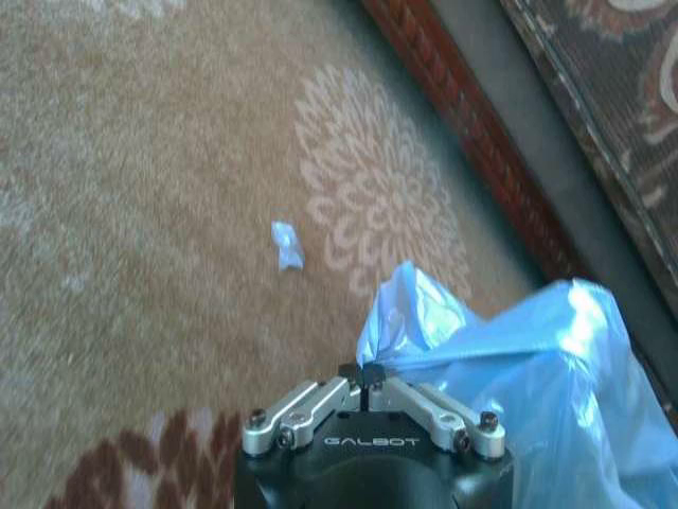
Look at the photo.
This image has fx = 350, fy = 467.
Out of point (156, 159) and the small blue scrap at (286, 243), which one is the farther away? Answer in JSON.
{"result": "small blue scrap at (286, 243)"}
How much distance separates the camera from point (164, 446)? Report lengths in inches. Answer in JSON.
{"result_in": 10.6}
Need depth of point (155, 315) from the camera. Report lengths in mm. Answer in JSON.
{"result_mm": 294}
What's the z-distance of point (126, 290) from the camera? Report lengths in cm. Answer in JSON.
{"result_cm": 28.6}
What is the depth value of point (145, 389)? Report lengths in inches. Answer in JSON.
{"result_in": 10.7}
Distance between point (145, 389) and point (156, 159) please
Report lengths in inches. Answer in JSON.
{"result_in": 6.6}
